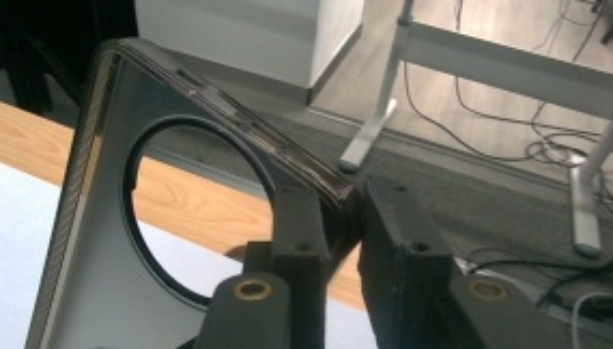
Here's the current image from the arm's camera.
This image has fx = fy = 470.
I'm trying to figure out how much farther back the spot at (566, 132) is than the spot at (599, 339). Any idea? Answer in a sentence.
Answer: The spot at (566, 132) is farther from the camera than the spot at (599, 339) by 0.8 metres.
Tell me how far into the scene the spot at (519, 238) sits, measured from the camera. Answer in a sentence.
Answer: The distance from the camera to the spot at (519, 238) is 1.4 metres.
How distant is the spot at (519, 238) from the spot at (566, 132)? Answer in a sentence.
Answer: The direct distance between the spot at (566, 132) and the spot at (519, 238) works out to 0.8 metres.
